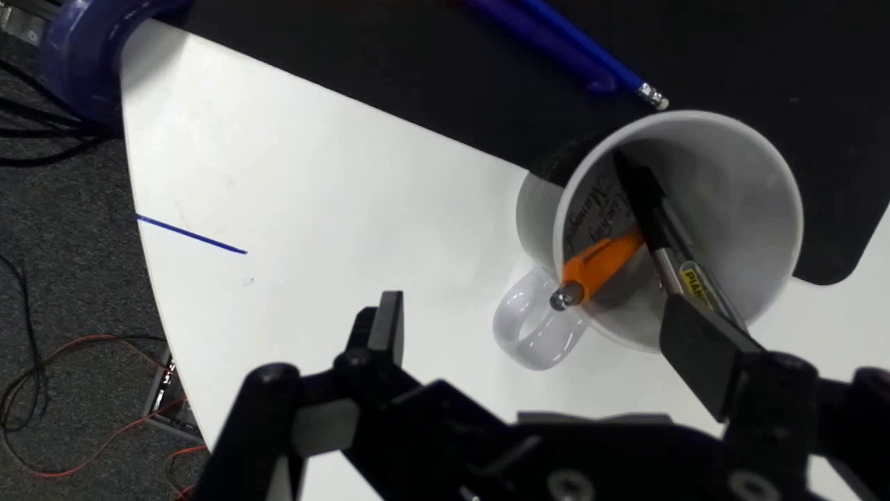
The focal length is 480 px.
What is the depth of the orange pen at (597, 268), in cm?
18.7
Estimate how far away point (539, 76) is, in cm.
25.7
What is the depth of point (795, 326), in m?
0.277
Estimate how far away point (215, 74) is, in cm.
25.9
